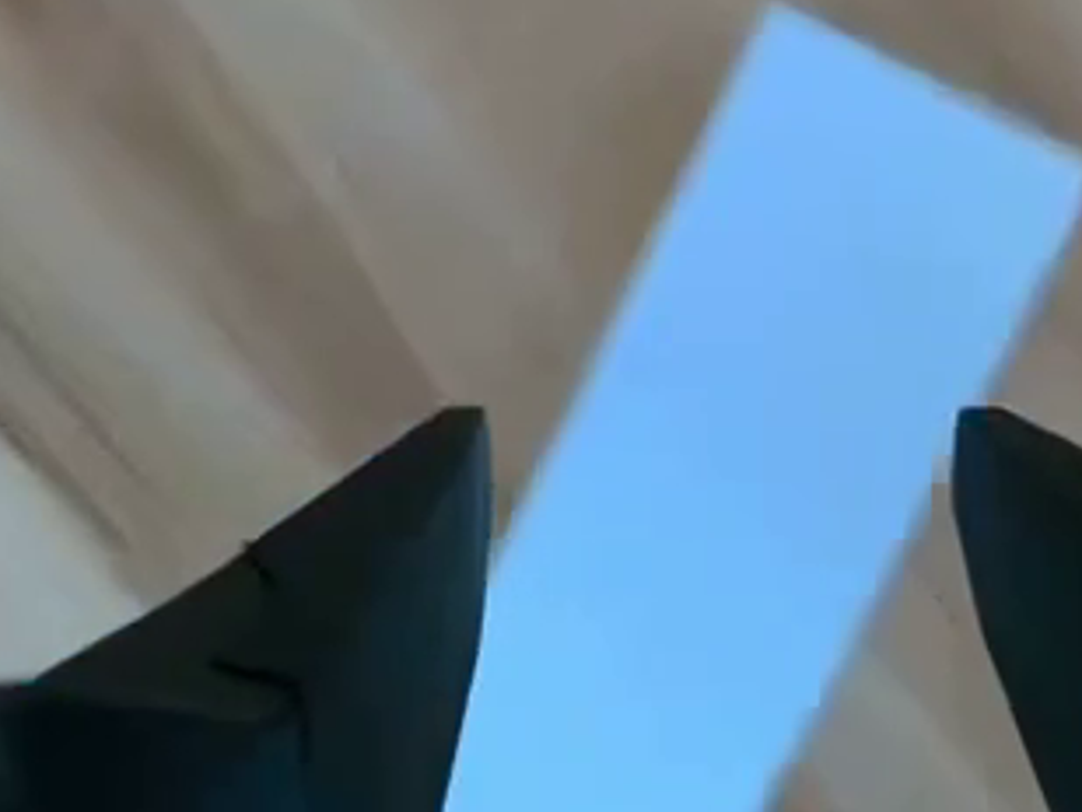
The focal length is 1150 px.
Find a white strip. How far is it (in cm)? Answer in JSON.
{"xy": [856, 250], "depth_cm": 12.3}
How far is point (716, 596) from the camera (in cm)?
12.6
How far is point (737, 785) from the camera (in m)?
0.13
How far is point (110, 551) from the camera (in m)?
0.17
